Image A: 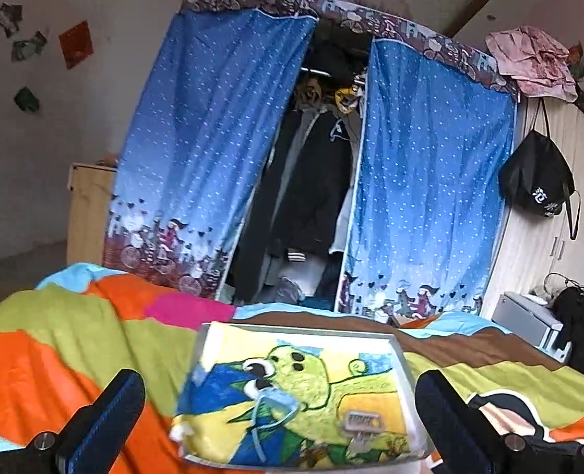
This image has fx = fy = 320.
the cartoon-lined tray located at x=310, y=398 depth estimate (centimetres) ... 44.5
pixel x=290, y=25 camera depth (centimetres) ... 111.7
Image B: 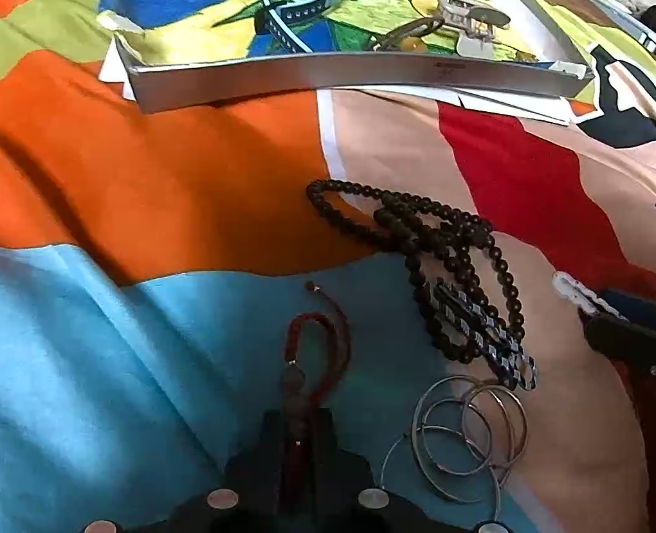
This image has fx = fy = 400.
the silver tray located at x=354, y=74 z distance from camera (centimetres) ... 21.6
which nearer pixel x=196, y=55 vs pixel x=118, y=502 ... pixel x=118, y=502
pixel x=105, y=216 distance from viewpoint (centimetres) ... 13.3
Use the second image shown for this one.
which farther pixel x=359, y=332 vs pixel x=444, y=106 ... pixel x=444, y=106
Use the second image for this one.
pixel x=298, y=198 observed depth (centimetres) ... 15.9
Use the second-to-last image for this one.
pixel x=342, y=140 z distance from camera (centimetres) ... 132.9
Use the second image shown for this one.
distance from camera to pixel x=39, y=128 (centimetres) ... 16.0
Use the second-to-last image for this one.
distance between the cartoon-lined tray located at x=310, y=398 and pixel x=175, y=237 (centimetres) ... 97.5
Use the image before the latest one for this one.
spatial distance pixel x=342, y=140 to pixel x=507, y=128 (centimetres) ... 75.7
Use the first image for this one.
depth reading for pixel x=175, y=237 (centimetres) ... 124.3
